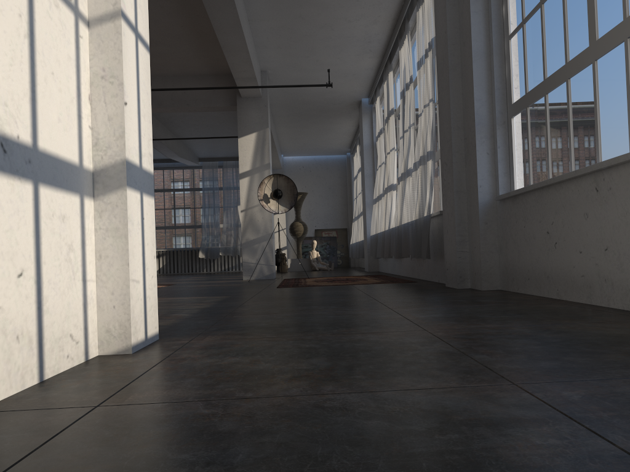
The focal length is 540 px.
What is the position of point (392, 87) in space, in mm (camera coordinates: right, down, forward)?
(966, -2846, 9660)

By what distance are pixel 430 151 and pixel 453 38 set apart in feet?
4.70

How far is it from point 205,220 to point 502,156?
49.7ft

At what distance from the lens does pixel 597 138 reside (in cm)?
350

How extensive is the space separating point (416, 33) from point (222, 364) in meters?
7.30

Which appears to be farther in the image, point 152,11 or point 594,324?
point 152,11

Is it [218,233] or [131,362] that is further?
[218,233]

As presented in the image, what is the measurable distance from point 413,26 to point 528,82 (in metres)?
4.10

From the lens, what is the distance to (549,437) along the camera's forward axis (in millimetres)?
1042

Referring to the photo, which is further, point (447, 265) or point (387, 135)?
point (387, 135)

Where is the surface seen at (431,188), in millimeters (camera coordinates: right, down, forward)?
(1108, -708, 6470)

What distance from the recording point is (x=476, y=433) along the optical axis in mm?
1083

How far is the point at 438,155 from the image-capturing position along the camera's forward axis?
6969 millimetres

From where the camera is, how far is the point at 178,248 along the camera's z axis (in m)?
19.0

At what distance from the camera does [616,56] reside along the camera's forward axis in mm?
3275

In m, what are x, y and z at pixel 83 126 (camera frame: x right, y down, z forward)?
(-1.01, -0.48, 2.15)

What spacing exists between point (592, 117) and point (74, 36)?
10.0ft

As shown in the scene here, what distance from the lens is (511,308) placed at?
3.41 meters

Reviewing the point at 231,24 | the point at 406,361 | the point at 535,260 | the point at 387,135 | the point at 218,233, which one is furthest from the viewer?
the point at 218,233

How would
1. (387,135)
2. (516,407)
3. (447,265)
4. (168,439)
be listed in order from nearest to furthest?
(168,439)
(516,407)
(447,265)
(387,135)

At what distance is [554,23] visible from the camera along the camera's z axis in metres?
4.05

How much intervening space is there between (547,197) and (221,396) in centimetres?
325

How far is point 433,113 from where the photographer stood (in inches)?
257
